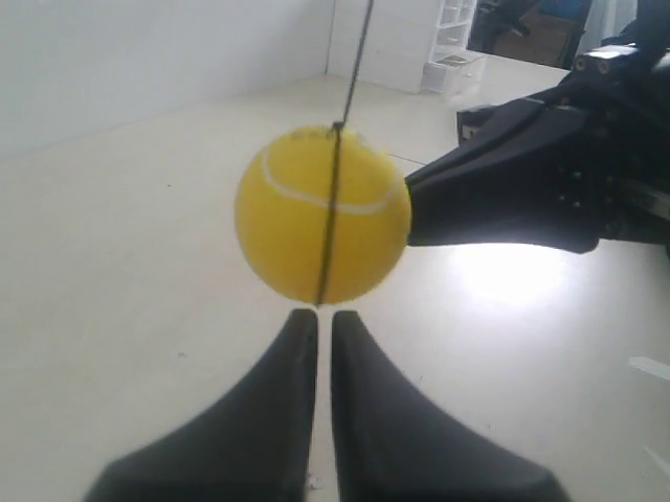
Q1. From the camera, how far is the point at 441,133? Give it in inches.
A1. 34.2 in

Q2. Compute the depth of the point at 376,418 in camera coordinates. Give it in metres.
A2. 0.071 m

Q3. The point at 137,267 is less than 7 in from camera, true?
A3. No

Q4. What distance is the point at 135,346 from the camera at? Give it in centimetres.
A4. 35.6 cm

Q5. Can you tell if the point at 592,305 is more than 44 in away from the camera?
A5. No

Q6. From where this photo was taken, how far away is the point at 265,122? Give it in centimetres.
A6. 80.8 cm

